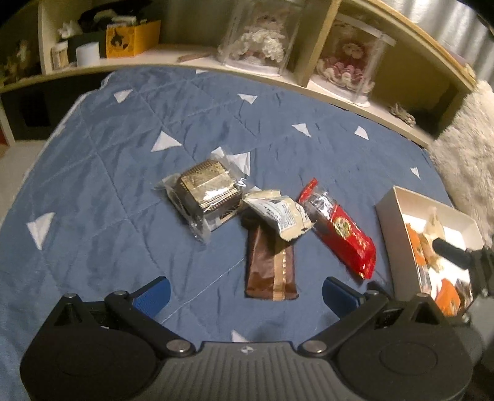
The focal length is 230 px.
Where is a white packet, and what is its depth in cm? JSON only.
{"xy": [281, 216], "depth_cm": 21.7}
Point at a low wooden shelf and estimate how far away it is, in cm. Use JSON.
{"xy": [309, 74], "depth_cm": 41.7}
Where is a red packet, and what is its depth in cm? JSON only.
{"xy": [343, 230], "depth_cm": 24.7}
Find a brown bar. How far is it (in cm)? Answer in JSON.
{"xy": [270, 268], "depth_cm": 22.1}
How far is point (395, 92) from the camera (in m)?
0.604
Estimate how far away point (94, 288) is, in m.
0.165
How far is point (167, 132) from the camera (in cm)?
27.6
